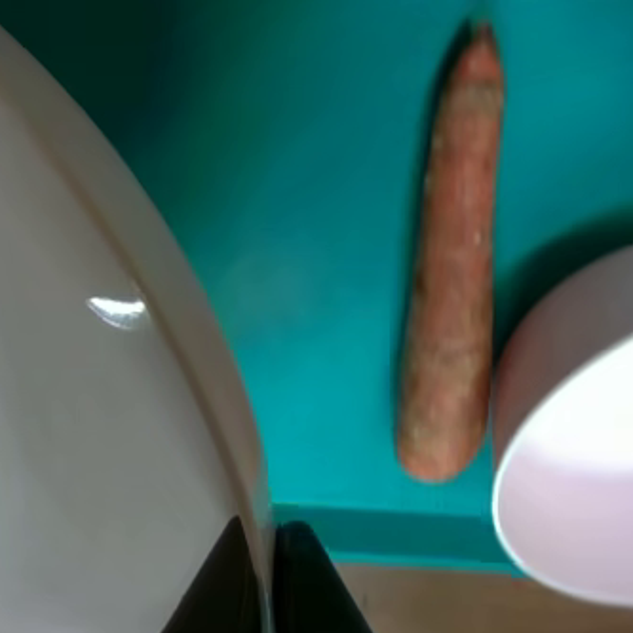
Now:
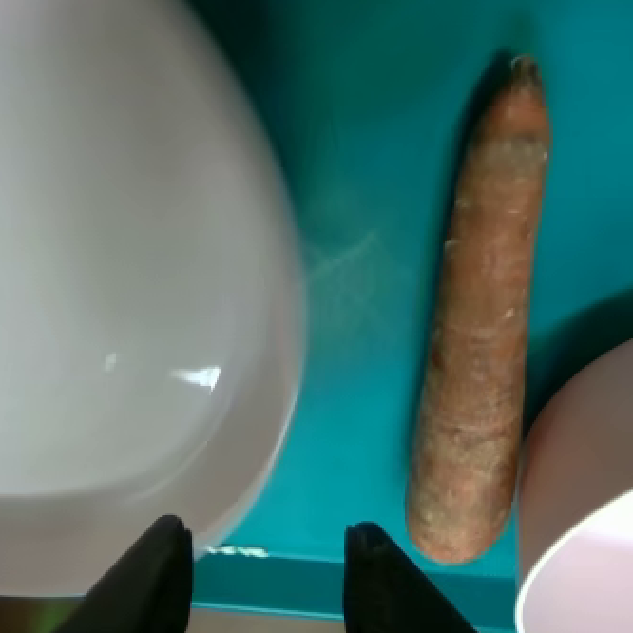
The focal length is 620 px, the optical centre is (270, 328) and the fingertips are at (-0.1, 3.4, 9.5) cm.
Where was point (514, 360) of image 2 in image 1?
[483, 282]
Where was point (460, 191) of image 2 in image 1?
[436, 134]
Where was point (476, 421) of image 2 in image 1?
[453, 337]
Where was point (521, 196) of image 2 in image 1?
[484, 134]
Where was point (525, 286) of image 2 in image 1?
[490, 215]
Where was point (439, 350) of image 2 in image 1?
[421, 276]
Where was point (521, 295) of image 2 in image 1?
[487, 223]
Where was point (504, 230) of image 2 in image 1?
[471, 163]
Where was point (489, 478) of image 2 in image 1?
[466, 390]
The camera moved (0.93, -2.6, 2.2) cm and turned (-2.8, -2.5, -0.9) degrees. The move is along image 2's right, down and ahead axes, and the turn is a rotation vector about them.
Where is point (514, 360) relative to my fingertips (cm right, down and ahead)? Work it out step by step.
Match in image 1: (483, 282)
Lens distortion: small
With the camera's turn undone = (483, 282) rotated by (2.8, 2.5, 0.9) degrees = (516, 254)
Shift in y = 254 - 360 = -106 px
Pixels from centre = 254 - 328 = -74 px
Depth = (focal length · move down - pixels from centre · move ahead) / shift = (620 · (-2.6) - (-74) · 2.2) / (-106) = (-1612 - (-162.8)) / (-106) = -1449.2 / (-106) = 13.7 cm
Right of the camera = (x - centre x) · depth / focal length = (514 - 270) · 13.7 / 620 = 5.4 cm
Down from the camera = (y - centre y) · depth / focal length = (360 - 328) · 13.7 / 620 = 0.7 cm
Offset = (right, down, depth) - fingertips = (5.4, 0.7, 13.7) - (-0.1, 3.4, 9.5) = (5.5, -2.7, 4.2) cm
Is that point where the fingertips would close? no
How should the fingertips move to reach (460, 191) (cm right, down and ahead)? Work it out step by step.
Match in image 1: (436, 134)
Lens distortion: small
With the camera's turn undone = (436, 134) rotated by (2.8, 2.5, 0.9) degrees = (472, 100)
Shift in y = 100 - 191 = -91 px
Pixels from centre = 100 - 328 = -228 px
Depth = (focal length · move down - pixels from centre · move ahead) / shift = (620 · (-2.6) - (-228) · 2.2) / (-91) = (-1612 - (-501.6)) / (-91) = -1110.4 / (-91) = 12.2 cm
Right of the camera = (x - centre x) · depth / focal length = (460 - 270) · 12.2 / 620 = 3.7 cm
Down from the camera = (y - centre y) · depth / focal length = (191 - 328) · 12.2 / 620 = -2.7 cm
Offset = (right, down, depth) - fingertips = (3.7, -2.7, 12.2) - (-0.1, 3.4, 9.5) = (3.8, -6.1, 2.7) cm
Is that point where the fingertips would close? no
